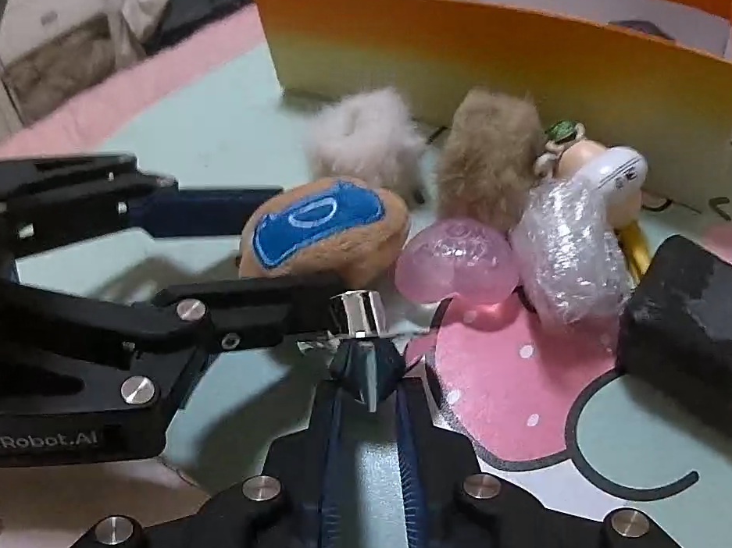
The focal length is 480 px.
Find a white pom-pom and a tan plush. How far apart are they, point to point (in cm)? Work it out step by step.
White pom-pom: pixel (365, 139), depth ≈ 17.9 cm
Tan plush: pixel (365, 251), depth ≈ 14.3 cm
Gap across the image ≈ 4.4 cm
Depth gap = 17.9 - 14.3 = 3.6 cm
Total distance = √(gap across the image² + depth gap²) = √(4.4² + 3.6²) = 5.7 cm
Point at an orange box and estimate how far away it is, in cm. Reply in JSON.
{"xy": [438, 19], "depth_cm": 17.6}
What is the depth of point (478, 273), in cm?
14.3
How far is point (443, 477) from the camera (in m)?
0.082
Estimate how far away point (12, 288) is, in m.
0.095
